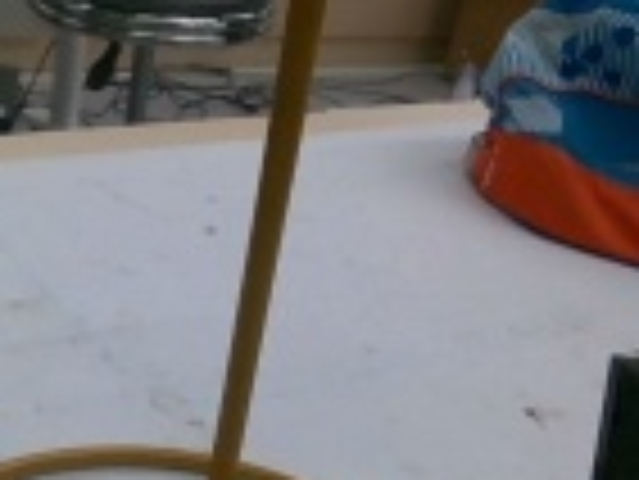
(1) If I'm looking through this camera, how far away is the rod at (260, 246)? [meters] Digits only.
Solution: 0.154
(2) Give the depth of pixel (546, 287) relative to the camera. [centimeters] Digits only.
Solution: 42.4
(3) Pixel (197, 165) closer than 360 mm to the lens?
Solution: No.
